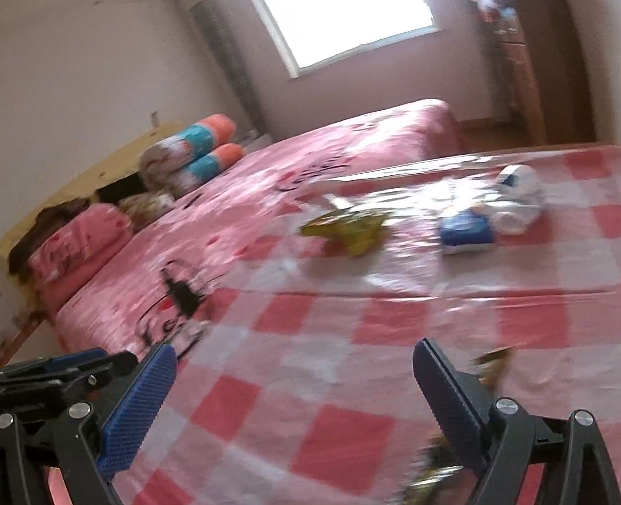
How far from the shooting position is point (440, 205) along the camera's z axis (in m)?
0.339

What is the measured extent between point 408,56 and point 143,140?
2281 millimetres

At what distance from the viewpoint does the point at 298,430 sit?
0.191 meters

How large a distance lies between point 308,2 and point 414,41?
1.034m

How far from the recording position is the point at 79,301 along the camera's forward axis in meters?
1.112

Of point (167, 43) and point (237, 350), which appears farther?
point (167, 43)

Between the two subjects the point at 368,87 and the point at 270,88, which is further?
the point at 270,88

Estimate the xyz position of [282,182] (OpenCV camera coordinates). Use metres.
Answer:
(-0.098, -0.245, 1.064)

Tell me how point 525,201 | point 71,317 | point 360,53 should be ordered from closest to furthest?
point 525,201, point 71,317, point 360,53

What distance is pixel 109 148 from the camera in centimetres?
197.7

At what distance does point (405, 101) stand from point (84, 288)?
2.638 metres

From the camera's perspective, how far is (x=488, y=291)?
0.706 ft

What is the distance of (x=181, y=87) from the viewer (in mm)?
2490

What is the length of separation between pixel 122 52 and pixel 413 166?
114.58 inches

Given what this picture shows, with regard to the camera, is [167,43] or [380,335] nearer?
[380,335]

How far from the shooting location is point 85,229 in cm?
137.6

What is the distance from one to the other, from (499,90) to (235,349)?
2.539 metres

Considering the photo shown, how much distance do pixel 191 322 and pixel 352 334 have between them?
21.5 centimetres

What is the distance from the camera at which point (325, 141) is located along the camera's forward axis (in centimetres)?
139.7

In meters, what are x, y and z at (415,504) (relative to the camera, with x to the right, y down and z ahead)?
(0.054, 0.124, 0.110)

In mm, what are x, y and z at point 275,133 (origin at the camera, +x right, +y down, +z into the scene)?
(-357, -1240, 3062)

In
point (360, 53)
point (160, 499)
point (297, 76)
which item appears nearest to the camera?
point (160, 499)

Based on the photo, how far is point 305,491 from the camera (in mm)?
149
